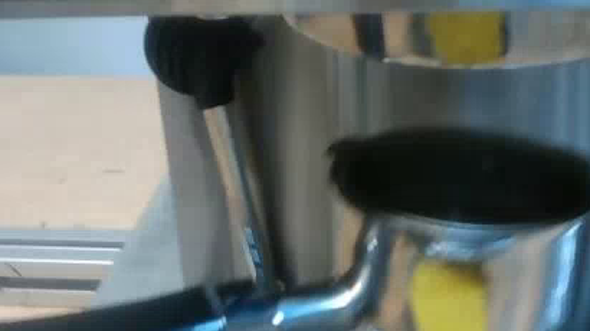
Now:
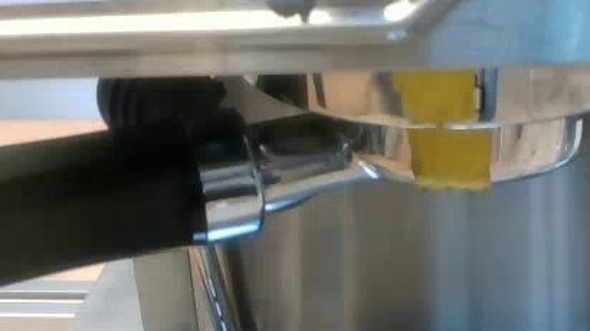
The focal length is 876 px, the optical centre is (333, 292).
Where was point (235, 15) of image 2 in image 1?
out of view
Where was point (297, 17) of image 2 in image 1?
out of view
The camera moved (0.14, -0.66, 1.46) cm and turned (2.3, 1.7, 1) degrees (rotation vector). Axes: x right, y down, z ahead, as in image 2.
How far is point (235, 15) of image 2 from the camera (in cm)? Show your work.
Same point in image 1: out of view, so can't triangulate
Estimated depth ≈ 11.1 cm
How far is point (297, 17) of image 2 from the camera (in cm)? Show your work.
Same point in image 1: out of view, so can't triangulate
Estimated depth ≈ 11.0 cm
